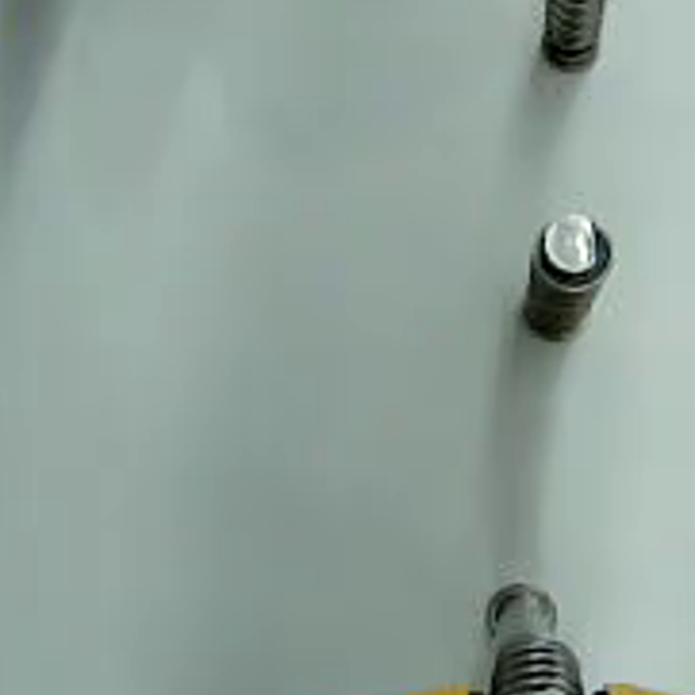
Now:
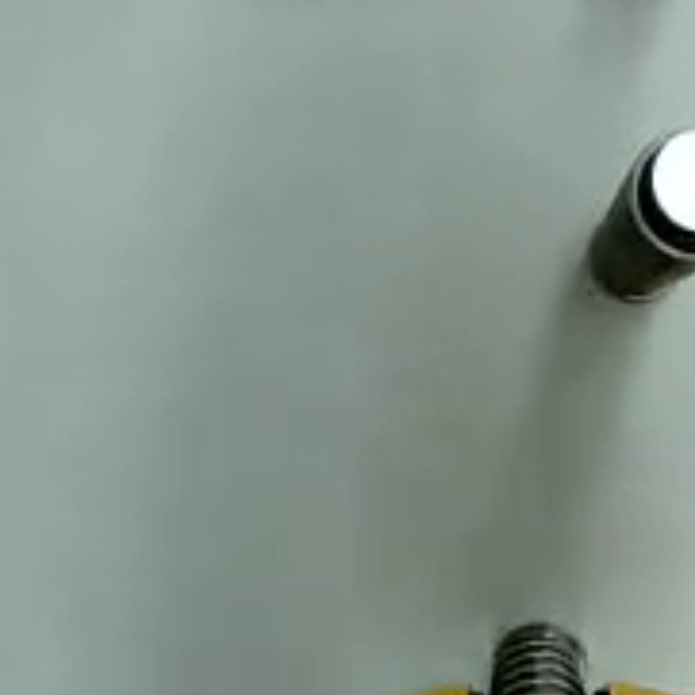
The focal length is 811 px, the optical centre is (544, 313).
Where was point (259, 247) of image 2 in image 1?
[286, 327]
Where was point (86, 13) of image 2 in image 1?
[136, 157]
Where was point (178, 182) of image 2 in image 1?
[221, 283]
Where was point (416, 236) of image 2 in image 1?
[400, 311]
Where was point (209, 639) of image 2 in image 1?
[260, 626]
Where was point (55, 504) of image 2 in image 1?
[133, 532]
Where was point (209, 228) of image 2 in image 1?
[247, 315]
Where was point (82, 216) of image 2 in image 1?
[147, 312]
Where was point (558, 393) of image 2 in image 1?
[510, 415]
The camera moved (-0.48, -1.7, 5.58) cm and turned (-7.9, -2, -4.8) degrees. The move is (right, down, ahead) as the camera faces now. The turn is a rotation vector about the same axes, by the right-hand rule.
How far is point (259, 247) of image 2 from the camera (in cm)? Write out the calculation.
In image 1: (286, 327)
Lens distortion: too large to triangulate
Depth by eye: about 14.4 cm
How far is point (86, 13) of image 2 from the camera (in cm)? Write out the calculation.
In image 1: (136, 157)
Lens distortion: too large to triangulate
Depth by eye: about 14.6 cm
